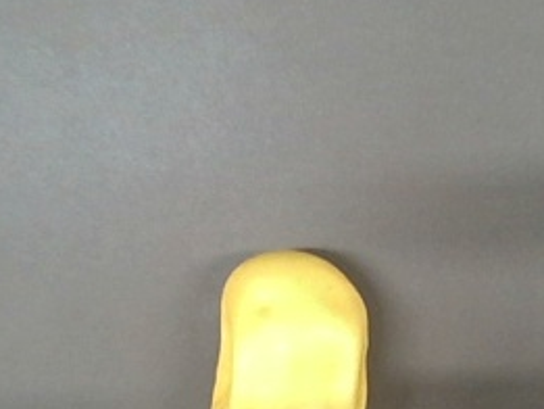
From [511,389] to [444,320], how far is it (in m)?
0.037

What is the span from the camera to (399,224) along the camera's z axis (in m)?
0.303

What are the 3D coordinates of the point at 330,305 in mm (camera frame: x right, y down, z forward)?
(20, 34, 270)

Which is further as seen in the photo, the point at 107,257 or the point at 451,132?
the point at 107,257

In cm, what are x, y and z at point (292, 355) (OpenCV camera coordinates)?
(0.7, 5.0, 26.6)

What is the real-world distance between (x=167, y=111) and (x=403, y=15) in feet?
0.309

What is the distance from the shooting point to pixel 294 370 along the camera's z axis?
26.6cm

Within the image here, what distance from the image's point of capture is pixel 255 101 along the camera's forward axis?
0.309 m

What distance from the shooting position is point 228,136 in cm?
31.1

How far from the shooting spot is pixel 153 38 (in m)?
0.313

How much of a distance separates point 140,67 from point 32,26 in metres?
0.044

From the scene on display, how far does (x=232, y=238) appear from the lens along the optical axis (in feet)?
1.025

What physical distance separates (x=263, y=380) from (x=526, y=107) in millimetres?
137

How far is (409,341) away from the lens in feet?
1.001

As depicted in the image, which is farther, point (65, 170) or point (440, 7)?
point (65, 170)

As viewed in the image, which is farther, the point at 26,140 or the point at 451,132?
the point at 26,140

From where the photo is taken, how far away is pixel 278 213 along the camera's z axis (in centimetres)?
31.0

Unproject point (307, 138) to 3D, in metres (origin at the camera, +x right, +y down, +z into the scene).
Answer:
(0.014, -0.024, 0.307)

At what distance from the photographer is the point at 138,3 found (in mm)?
313

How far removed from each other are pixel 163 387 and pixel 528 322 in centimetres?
14.5

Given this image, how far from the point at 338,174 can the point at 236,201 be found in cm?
4.0
